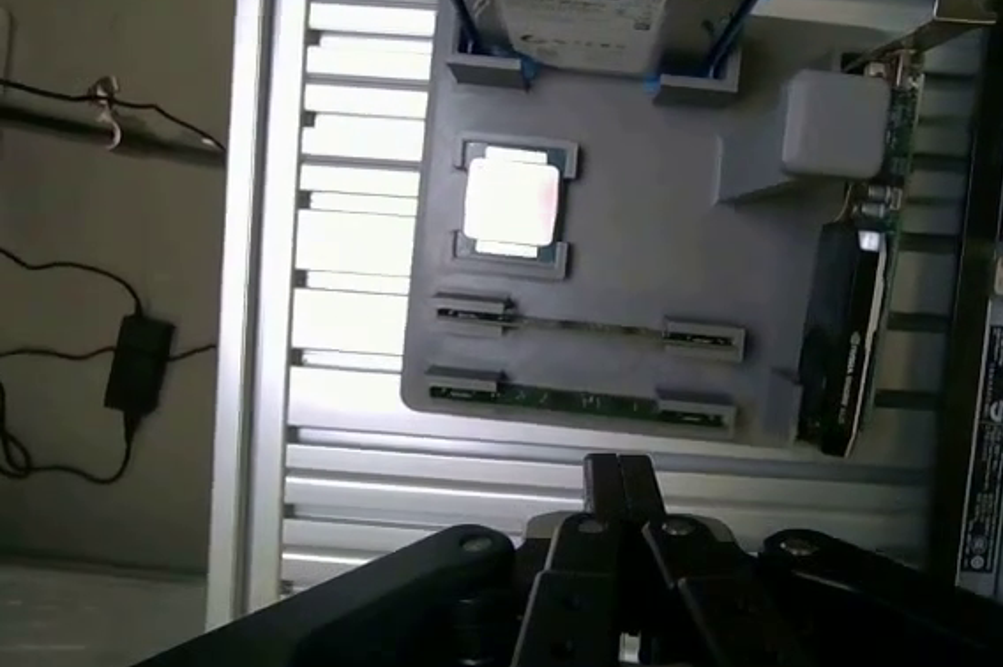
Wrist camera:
Determine whether the power adapter at (143, 348) is narrower than 0.7 ft.
=> Yes
Compute the depth of the power adapter at (143, 348) in camera coordinates. (Unit: feet) No need to be exact.
=> 4 ft
